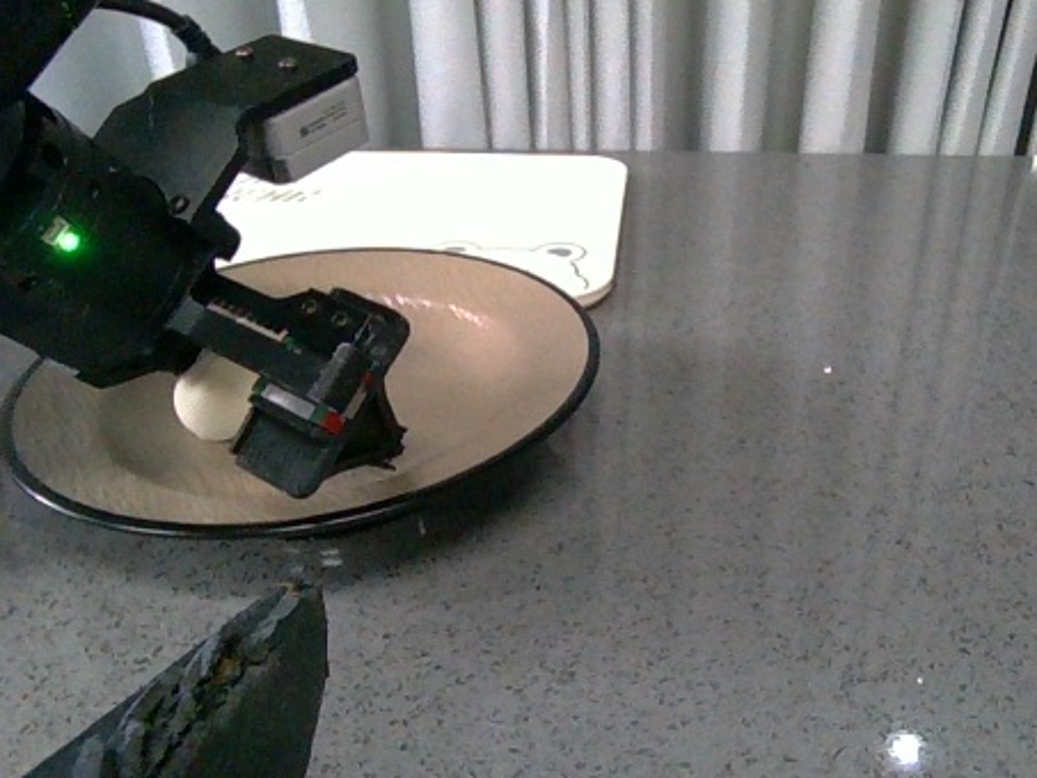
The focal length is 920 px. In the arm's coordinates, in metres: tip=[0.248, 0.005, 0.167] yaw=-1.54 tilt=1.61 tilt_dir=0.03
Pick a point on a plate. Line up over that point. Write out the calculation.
Plate: at (534, 419)
Where the gripper would land: below the picture
Offset right in the picture: about -0.037 m
Offset up in the picture: about 0.208 m
Picture right, in the arm's axes = (cos(yaw), sin(yaw)) = (cos(-1.54), sin(-1.54)) = (0.031, -1.000)
Picture up, in the arm's axes = (-sin(yaw), cos(yaw)) = (1.000, 0.031)
Move = offset right * picture right + offset up * picture up = -0.037 * (0.031, -1.000) + 0.208 * (1.000, 0.031) = (0.207, 0.043) m
New position = tip + move = (0.248, 0.005) + (0.207, 0.043) = (0.455, 0.048) m
Length of the move = sqrt(0.207^2 + 0.043^2) = 0.211 m
Already lined up (within 0.02 m)? 0.211 >= 0.02, so no
